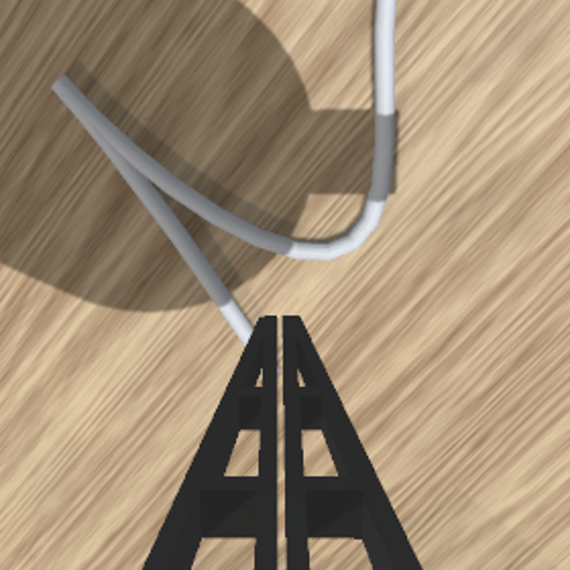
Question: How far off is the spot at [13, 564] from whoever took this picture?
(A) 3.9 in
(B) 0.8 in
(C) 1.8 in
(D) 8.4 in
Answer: D

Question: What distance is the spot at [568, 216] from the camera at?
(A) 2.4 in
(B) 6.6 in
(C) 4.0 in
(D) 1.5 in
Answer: B

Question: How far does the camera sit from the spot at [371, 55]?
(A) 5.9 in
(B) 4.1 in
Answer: A

